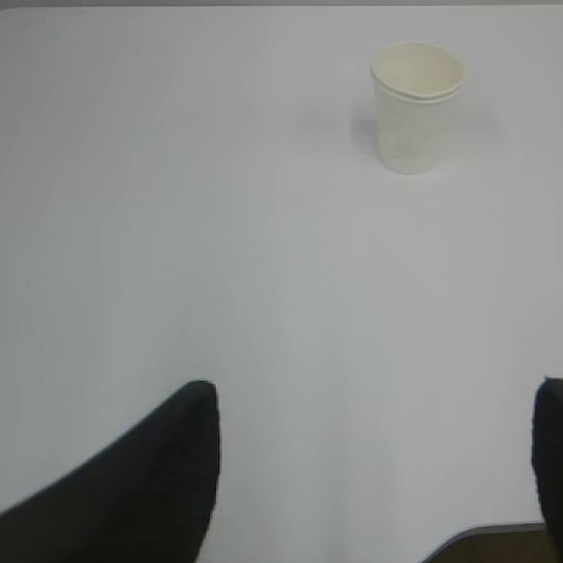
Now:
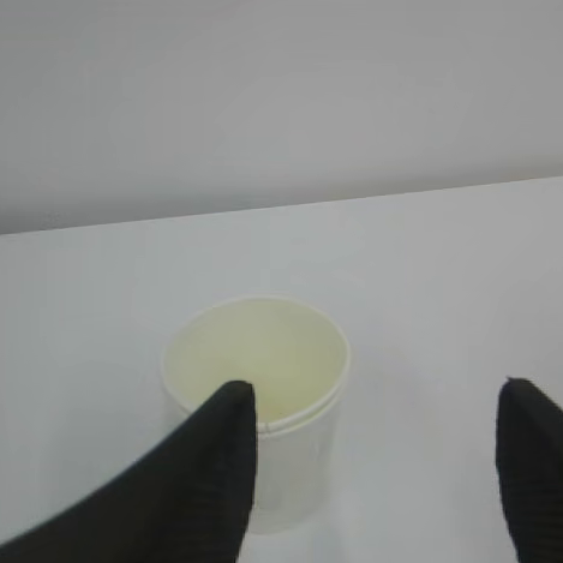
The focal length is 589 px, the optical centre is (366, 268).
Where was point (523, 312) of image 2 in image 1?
out of view
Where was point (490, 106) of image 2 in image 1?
out of view
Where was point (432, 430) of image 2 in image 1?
[504, 144]
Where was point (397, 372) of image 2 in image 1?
[489, 115]
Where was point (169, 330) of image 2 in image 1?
[353, 76]
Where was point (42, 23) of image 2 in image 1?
out of view
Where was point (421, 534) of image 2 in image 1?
[489, 185]
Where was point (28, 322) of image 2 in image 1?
[270, 61]
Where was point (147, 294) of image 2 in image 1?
[337, 54]
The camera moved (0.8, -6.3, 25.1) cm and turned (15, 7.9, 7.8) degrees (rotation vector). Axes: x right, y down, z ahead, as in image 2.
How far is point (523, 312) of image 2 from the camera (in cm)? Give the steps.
Same point in image 1: out of view, so can't triangulate
Depth ~ 38.2 cm
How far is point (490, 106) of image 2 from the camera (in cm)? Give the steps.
Same point in image 1: out of view, so can't triangulate
Depth ~ 50.3 cm
